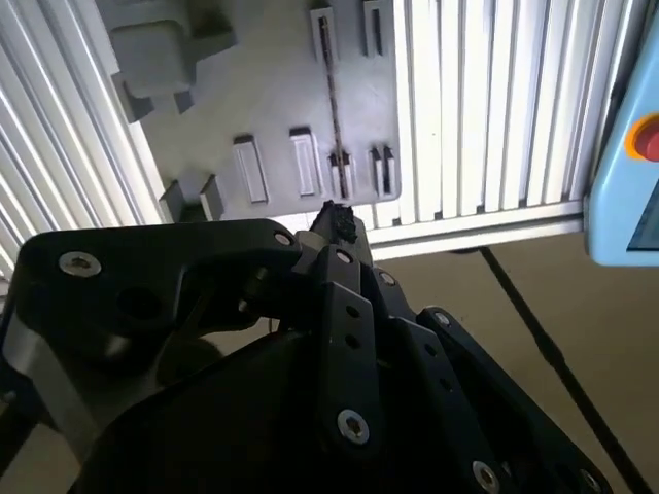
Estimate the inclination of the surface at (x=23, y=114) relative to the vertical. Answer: about 90°
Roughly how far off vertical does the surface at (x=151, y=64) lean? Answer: about 87°
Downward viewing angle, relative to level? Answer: about 58°
